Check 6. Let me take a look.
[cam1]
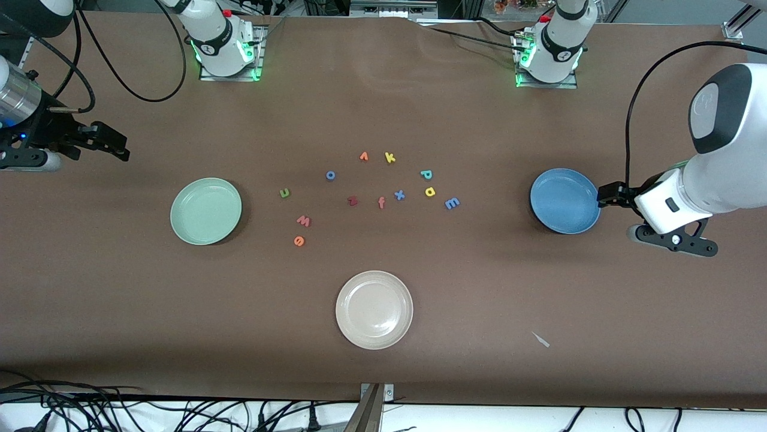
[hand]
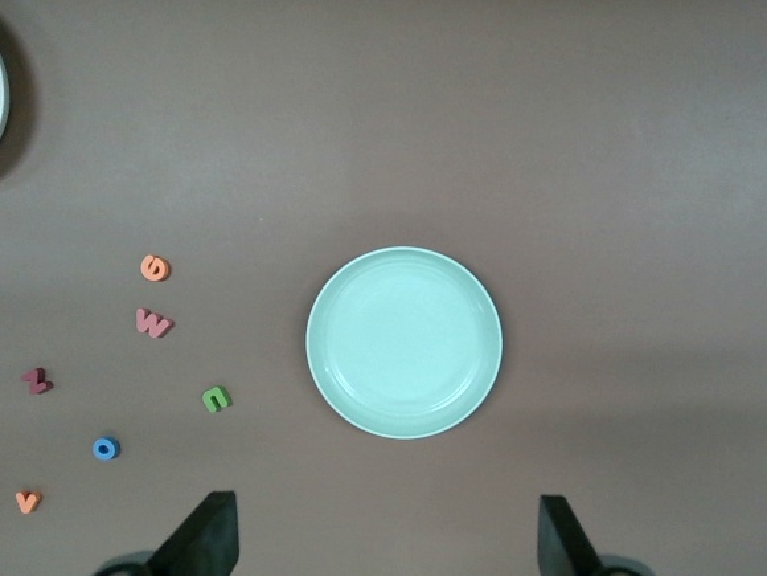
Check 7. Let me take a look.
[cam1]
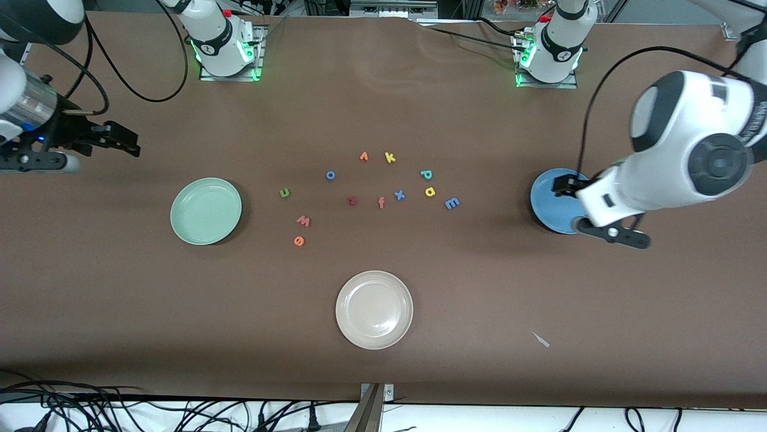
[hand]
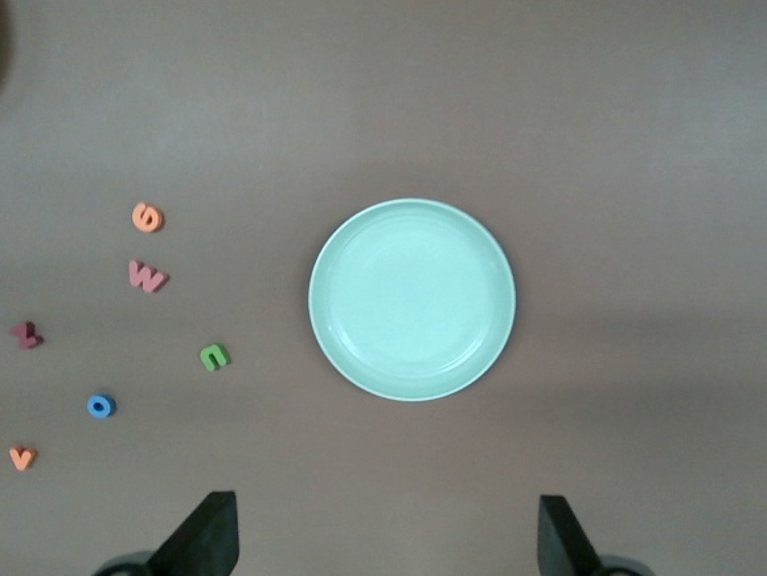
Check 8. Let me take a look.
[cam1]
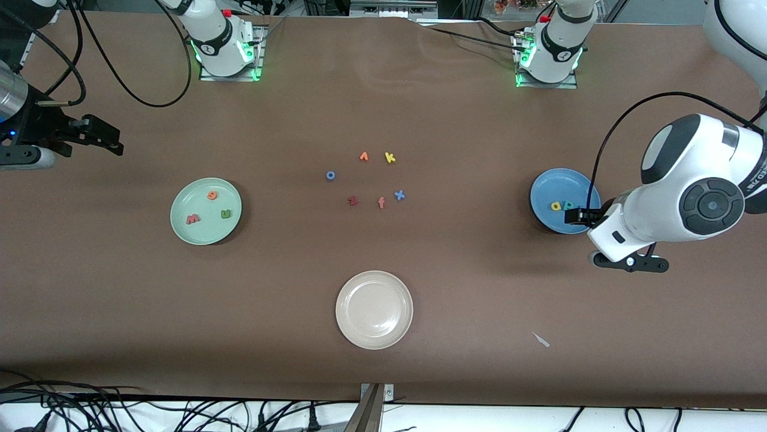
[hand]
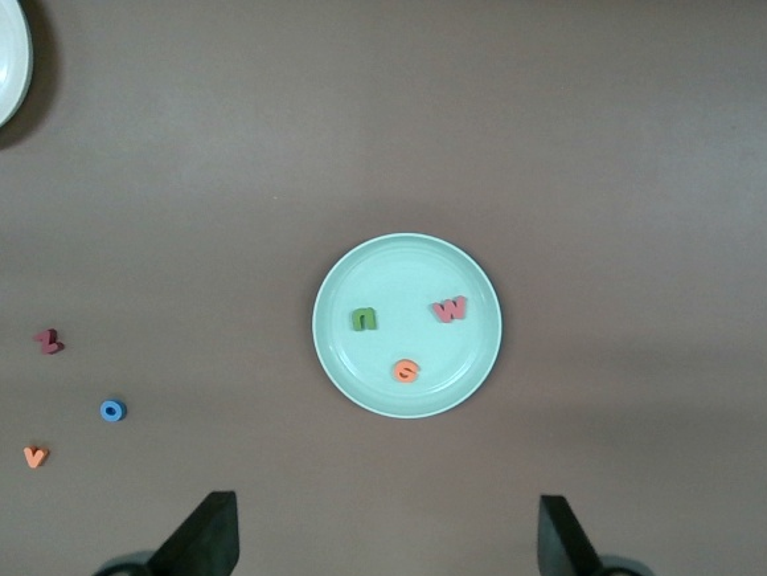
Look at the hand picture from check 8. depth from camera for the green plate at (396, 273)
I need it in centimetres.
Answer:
54.5 cm
